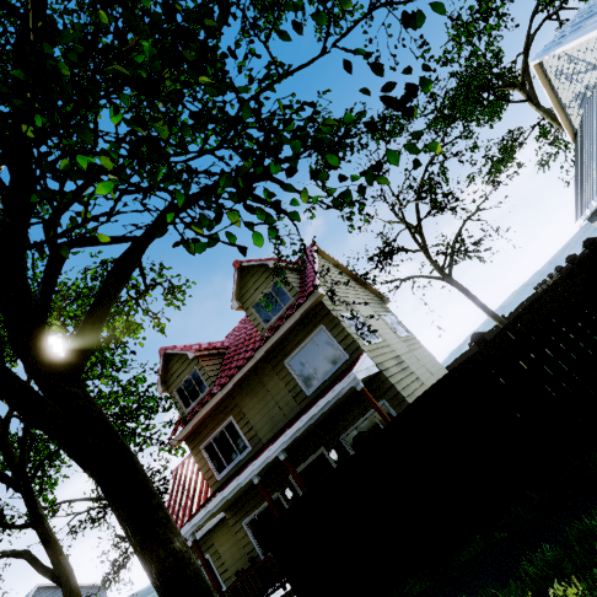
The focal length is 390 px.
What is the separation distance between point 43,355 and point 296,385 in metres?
8.97

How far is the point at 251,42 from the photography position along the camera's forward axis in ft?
26.9

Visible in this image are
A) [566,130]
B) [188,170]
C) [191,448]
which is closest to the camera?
[188,170]

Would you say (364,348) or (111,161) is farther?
(364,348)

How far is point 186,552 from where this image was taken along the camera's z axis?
5.11m

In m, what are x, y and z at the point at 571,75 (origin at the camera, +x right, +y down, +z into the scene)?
(11.85, -9.68, 16.51)

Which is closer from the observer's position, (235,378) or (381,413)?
(381,413)

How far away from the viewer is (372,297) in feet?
63.9

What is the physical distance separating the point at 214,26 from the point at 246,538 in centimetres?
1561

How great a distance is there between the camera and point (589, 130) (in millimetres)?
17074

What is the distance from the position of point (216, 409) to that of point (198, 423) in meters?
0.86

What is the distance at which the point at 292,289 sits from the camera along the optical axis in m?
13.9

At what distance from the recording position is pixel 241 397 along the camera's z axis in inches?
580

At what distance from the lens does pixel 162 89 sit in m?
7.02

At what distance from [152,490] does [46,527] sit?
15.3 metres

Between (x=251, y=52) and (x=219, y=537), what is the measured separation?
1672 centimetres

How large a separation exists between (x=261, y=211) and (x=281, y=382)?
35.3 feet

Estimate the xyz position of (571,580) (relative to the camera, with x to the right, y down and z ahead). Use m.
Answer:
(2.63, 2.70, 4.12)

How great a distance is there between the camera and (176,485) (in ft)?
64.6

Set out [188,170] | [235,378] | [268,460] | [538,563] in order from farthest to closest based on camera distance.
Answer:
[235,378] → [268,460] → [538,563] → [188,170]

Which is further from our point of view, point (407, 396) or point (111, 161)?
point (407, 396)

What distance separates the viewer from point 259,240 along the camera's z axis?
11.6 ft

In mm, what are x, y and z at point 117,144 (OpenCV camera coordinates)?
(-1537, -1306, 3191)
